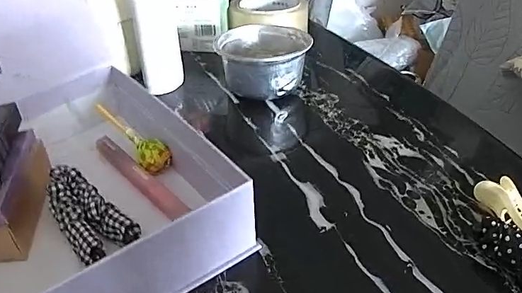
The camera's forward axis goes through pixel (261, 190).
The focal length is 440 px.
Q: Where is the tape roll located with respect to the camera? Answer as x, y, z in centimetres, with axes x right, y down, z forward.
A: (-1.0, -24.7, 53.9)
